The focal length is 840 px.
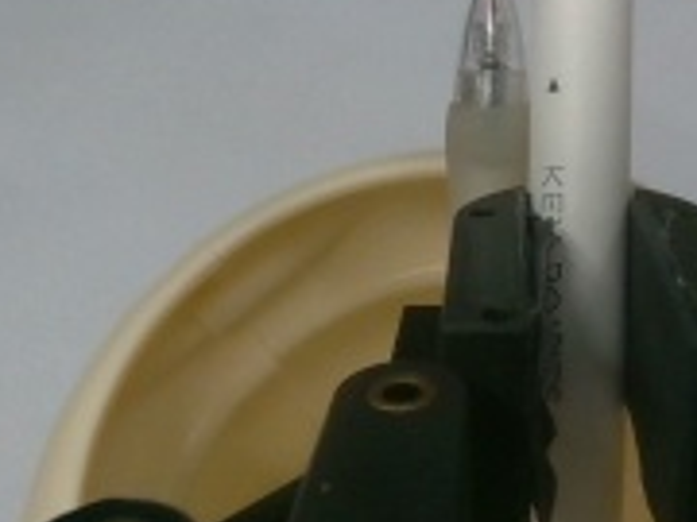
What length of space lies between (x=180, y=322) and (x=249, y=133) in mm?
168

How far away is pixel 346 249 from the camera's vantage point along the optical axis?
13.5cm

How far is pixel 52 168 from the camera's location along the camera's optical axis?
295 millimetres

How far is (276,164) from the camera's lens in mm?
270

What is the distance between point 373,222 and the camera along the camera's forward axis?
0.429 ft

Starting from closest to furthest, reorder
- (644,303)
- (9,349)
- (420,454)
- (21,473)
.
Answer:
1. (420,454)
2. (644,303)
3. (21,473)
4. (9,349)

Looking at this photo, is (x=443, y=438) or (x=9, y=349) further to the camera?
(x=9, y=349)

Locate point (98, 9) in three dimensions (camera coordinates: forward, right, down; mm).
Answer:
(347, -96, -100)

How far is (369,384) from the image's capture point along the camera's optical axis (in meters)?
0.073

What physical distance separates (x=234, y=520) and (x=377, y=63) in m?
0.234

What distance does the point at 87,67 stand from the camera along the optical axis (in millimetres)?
325

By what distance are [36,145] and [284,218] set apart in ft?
0.679

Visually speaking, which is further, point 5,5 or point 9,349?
point 5,5

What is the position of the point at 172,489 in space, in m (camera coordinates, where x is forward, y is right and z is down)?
(0.128, -0.024, 0.033)

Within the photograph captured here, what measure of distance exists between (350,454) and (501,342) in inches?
0.70

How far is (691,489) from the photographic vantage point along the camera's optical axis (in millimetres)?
73

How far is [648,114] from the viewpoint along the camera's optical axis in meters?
0.244
